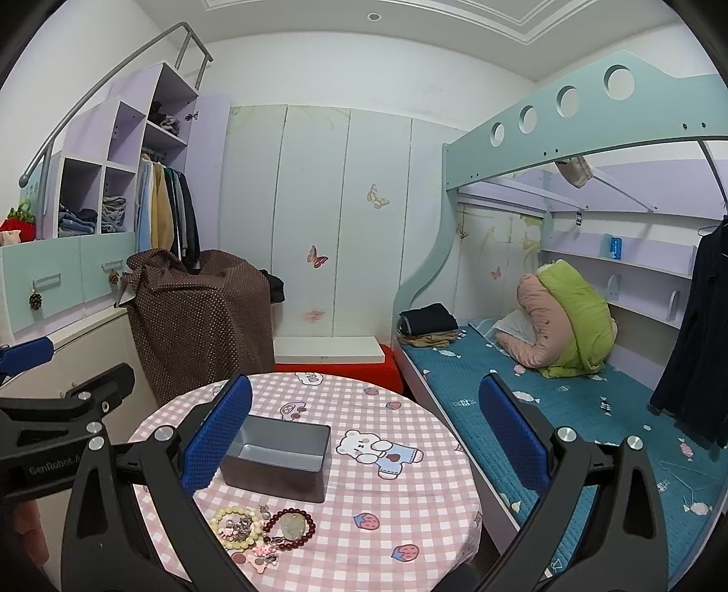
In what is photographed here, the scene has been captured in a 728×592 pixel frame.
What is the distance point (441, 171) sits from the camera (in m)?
1.636

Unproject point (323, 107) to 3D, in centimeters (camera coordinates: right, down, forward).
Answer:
(-25.2, -117.7, 145.3)

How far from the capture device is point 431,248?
1.732 metres

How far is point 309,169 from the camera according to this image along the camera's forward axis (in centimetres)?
153.5

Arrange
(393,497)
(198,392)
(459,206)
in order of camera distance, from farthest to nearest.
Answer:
(459,206) → (198,392) → (393,497)

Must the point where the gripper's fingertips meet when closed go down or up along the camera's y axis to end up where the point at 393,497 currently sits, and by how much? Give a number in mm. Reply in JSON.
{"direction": "down", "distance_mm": 232}

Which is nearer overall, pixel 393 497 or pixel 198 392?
pixel 393 497

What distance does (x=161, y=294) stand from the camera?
85.8 cm

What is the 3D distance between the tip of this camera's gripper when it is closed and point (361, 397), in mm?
463

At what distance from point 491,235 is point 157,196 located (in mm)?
2001

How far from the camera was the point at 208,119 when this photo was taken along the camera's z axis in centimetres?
127.7

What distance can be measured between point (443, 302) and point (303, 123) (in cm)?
146.2

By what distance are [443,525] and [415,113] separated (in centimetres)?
197.6

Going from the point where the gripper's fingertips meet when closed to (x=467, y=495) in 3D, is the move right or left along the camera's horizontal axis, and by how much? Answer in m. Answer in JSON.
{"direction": "right", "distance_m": 0.142}

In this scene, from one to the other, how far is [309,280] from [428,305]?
0.778m

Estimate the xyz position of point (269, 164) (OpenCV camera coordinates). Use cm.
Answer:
(-56.8, -79.3, 149.0)

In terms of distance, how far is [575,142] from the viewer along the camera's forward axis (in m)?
0.588

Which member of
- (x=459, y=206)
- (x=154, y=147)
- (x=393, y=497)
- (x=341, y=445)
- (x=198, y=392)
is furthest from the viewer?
(x=459, y=206)

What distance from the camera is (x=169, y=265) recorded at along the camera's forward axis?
1.109 meters

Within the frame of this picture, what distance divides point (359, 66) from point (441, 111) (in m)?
0.642

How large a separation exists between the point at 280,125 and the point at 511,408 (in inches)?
72.13

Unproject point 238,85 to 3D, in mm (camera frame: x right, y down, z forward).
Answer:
(-825, -1382, 1322)

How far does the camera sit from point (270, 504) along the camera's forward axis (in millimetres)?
275

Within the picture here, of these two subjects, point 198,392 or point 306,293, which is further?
point 306,293

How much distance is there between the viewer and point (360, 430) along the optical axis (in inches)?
17.94

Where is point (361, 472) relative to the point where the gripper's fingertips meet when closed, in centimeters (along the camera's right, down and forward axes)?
(-0.5, 22.0, 22.2)

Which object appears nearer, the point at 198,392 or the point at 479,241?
the point at 198,392
